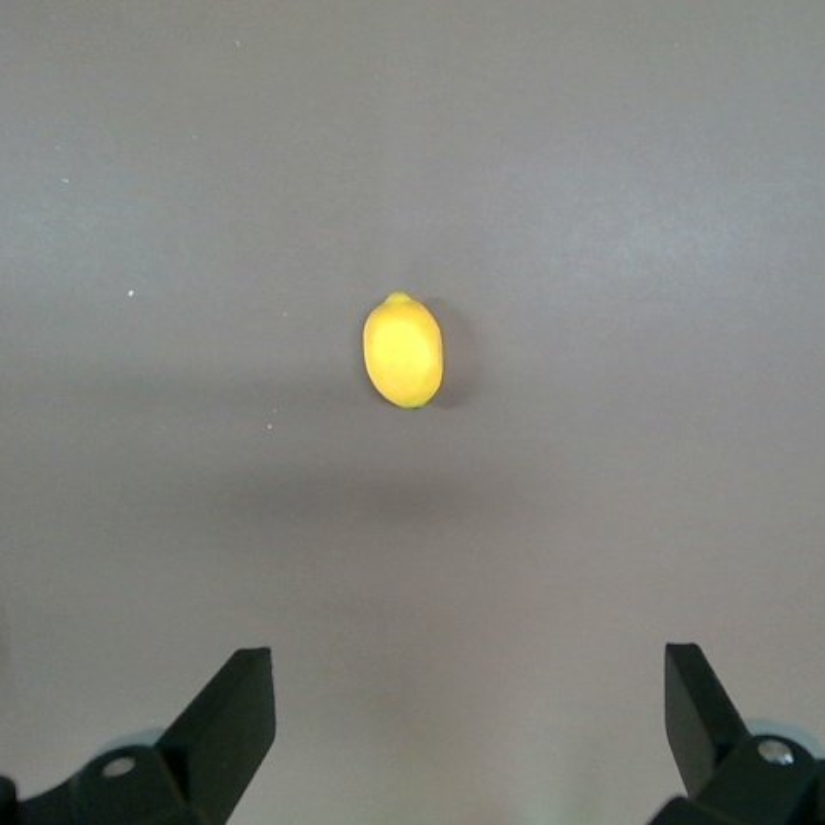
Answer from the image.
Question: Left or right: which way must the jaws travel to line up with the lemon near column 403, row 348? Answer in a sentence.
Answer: The lateral correction needed for the lemon near column 403, row 348 is to the left.

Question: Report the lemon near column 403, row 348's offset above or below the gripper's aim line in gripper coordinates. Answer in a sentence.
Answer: For the arm to point straight at the lemon near column 403, row 348, its up/down shift in the end effector's frame is 0.071 meters up.

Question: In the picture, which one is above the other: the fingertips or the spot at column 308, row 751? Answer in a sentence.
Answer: In the picture, the fingertips are above the spot at column 308, row 751.

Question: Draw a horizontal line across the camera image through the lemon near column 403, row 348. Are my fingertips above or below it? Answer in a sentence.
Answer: The fingertips appear below the lemon near column 403, row 348 in the camera image.

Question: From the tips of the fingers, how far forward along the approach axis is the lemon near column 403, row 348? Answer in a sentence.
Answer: Ignoring sideways offset, the lemon near column 403, row 348 is ahead of the fingertips along the gripper's axis by 0.352 meters.

